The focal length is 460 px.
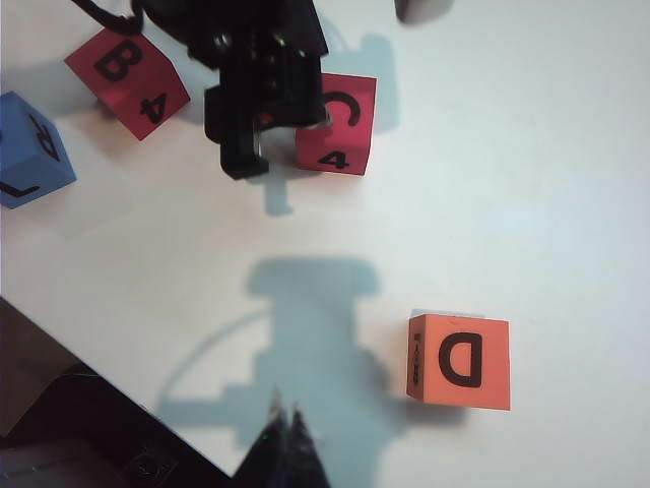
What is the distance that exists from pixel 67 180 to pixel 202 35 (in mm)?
206

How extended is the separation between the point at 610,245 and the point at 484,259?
0.094 meters

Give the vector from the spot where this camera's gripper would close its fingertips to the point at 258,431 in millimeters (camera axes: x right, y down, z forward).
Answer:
(-39, 88, 211)

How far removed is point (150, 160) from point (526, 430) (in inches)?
12.90

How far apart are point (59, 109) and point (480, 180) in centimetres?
32.6

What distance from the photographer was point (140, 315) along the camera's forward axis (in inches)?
12.66

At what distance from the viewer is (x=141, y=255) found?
331 millimetres

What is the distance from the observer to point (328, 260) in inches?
13.14

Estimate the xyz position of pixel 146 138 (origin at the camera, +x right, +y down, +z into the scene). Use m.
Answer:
(-0.139, -0.078, 0.351)

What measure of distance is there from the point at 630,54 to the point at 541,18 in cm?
7.7

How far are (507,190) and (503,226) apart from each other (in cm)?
2.8

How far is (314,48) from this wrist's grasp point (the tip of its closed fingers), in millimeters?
157

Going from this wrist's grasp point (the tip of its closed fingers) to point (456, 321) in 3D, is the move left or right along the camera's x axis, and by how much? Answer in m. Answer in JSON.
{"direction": "right", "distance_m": 0.084}

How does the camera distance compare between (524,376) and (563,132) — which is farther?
(563,132)

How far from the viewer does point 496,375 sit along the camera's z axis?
0.270 meters

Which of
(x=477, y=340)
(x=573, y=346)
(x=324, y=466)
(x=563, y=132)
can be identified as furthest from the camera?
(x=563, y=132)

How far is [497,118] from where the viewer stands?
1.188ft

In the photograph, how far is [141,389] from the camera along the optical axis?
31.1 cm

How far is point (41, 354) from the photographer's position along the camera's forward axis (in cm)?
101.3

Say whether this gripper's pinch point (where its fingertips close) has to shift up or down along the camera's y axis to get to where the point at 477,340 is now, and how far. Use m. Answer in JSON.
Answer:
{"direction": "down", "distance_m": 0.021}

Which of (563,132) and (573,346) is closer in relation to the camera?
(573,346)

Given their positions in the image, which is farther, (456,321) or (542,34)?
(542,34)

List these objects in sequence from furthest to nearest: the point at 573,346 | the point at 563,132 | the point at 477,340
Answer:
1. the point at 563,132
2. the point at 573,346
3. the point at 477,340

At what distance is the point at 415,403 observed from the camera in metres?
0.313

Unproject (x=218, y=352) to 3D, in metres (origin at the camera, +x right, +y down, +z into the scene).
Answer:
(-0.077, 0.075, 0.317)

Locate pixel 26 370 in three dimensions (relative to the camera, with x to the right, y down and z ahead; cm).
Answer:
(-66.0, 27.8, 100.5)

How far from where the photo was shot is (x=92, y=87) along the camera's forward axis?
304 mm
